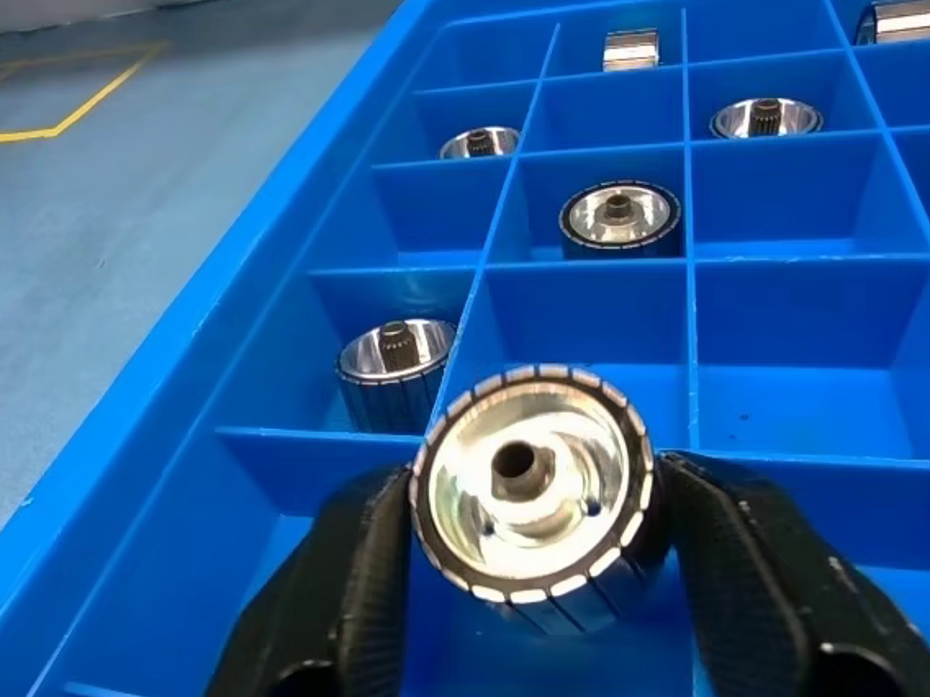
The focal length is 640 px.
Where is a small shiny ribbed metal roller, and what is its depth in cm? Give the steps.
Pixel: (536, 499)
Edges: (433, 430), (664, 557)
Span in pixels = √((664 − 433)² + (557 − 430)²) = 264 px
Real span ≈ 4.2 cm
Depth = focal length × real span ÷ span in pixels = 640 × 4.2 ÷ 264 = 10.2 cm
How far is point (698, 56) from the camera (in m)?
0.254
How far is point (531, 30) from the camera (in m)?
0.266
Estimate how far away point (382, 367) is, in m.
0.163
